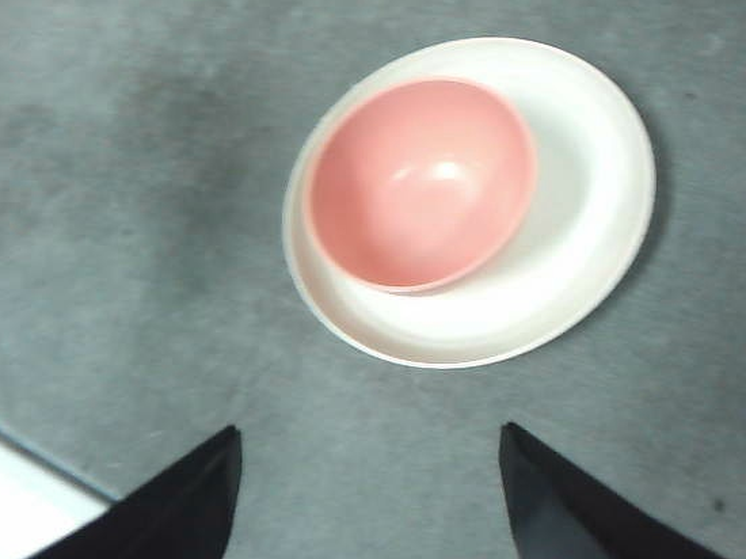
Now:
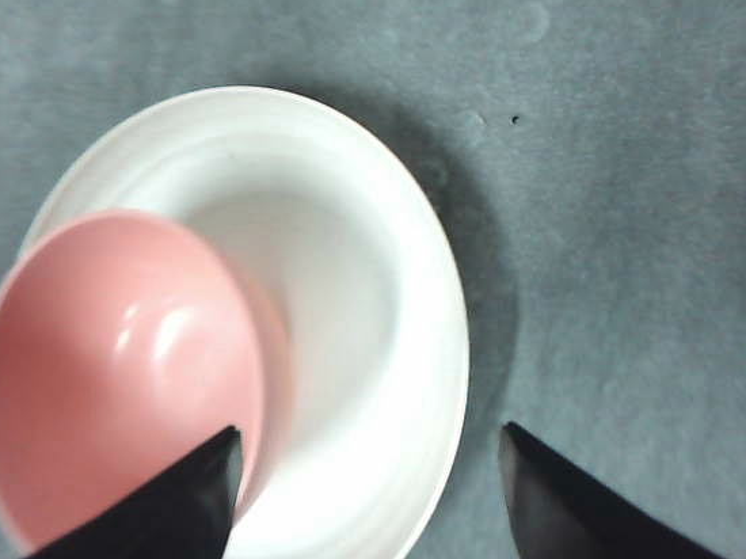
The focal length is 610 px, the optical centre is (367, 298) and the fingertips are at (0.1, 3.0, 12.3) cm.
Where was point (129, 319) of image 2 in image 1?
[404, 168]
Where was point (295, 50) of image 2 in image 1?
[540, 35]
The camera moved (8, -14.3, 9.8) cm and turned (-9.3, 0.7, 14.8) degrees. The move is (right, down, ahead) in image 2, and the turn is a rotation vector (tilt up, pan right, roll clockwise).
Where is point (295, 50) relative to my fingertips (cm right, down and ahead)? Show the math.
In image 1: (540, 35)
Lens distortion: small
With the camera's turn undone = (540, 35) rotated by (9.3, -0.7, -14.8) degrees = (455, -130)
Disparity in y = -130 - 50 = -180 px
Pixels from centre = -130 - 298 = -428 px
Depth = (focal length * move down - pixels from centre * move ahead) / disparity = (610 * (-14.3) - (-428) * 9.8) / (-180) = (-8723 - (-4194.4)) / (-180) = -4528.6 / (-180) = 25.2 cm
Right of the camera = (x - centre x) * depth / focal length = (295 - 367) * 25.2 / 610 = -3.0 cm
Down from the camera = (y - centre y) * depth / focal length = (50 - 298) * 25.2 / 610 = -10.2 cm
Offset = (right, down, depth) - fingertips = (-3.0, -10.2, 25.2) - (0.1, 3.0, 12.3) = (-3.1, -13.2, 12.9) cm
Between the fingers? no
